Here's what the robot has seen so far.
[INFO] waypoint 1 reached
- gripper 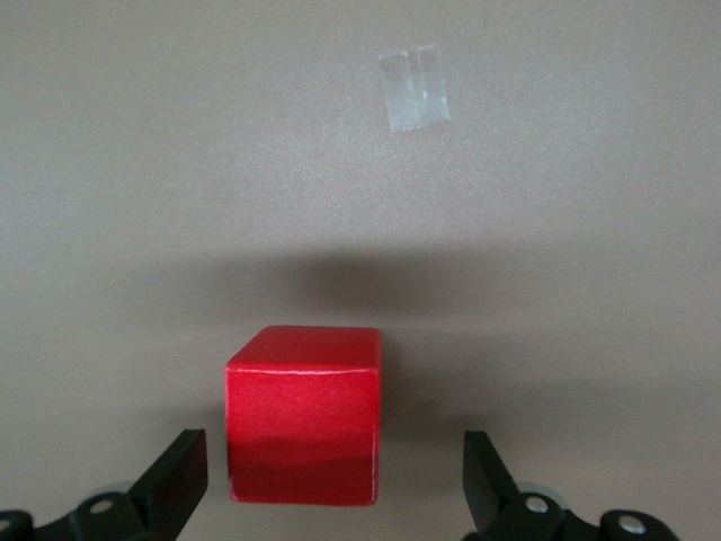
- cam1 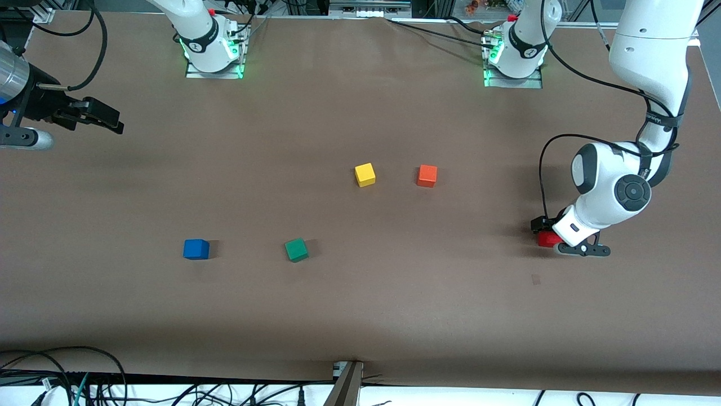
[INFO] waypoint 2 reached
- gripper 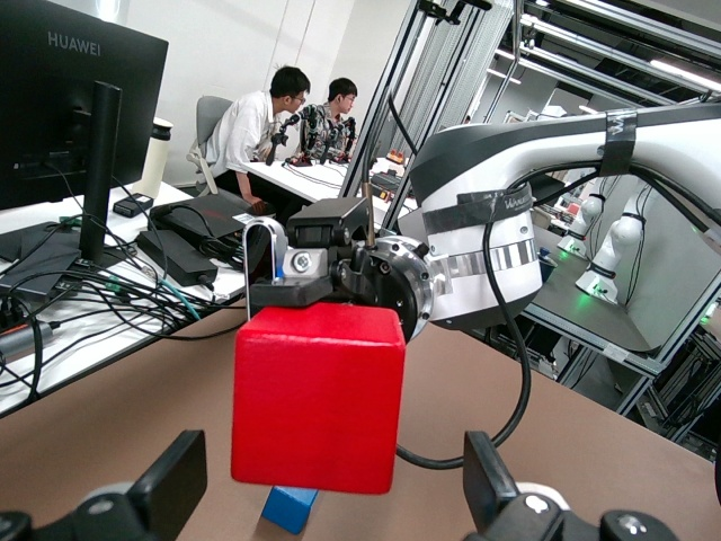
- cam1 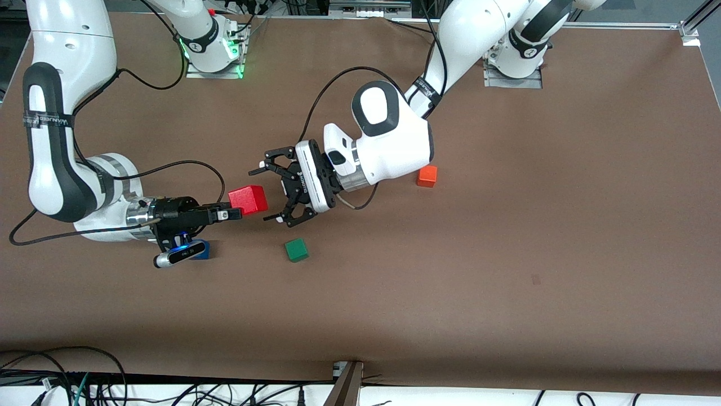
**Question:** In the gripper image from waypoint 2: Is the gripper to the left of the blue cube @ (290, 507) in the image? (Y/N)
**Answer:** N

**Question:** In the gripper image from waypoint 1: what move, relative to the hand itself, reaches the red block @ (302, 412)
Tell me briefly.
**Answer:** Estimate: 0.8 cm left, 2.4 cm up and 3.0 cm back.

